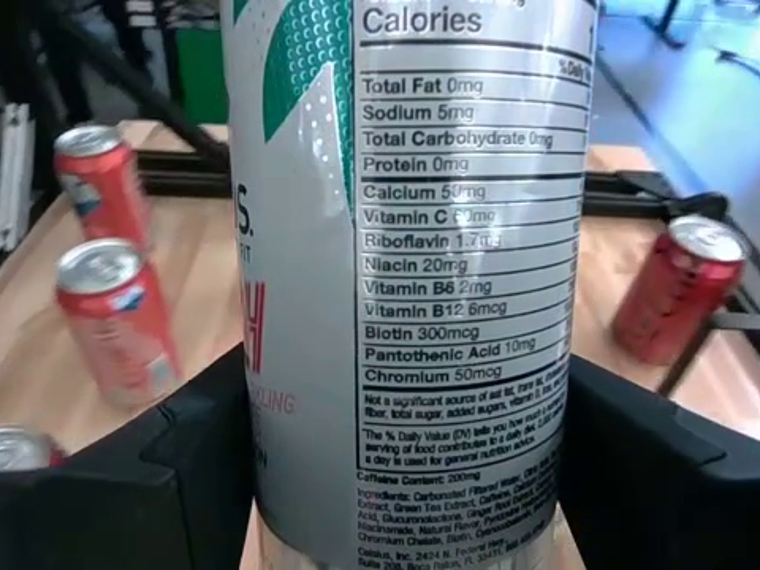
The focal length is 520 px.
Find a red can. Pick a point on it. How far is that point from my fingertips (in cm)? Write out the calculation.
Where the fingertips would meet: pixel (413, 371), depth ≈ 10.9 cm
Red can: pixel (691, 269), depth ≈ 38.0 cm
Forward = object depth - fingertip depth = 38.0 - 10.9 = 27.1 cm
Right of the fingertips ≈ 23.4 cm
Down from the fingertips ≈ -2.9 cm
Distance = √(forward² + right² + down²) = √(27.1² + 23.4² + (-2.9)²) = 35.9 cm
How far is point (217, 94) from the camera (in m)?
1.594
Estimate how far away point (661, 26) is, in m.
4.031
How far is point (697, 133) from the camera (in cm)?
255.8
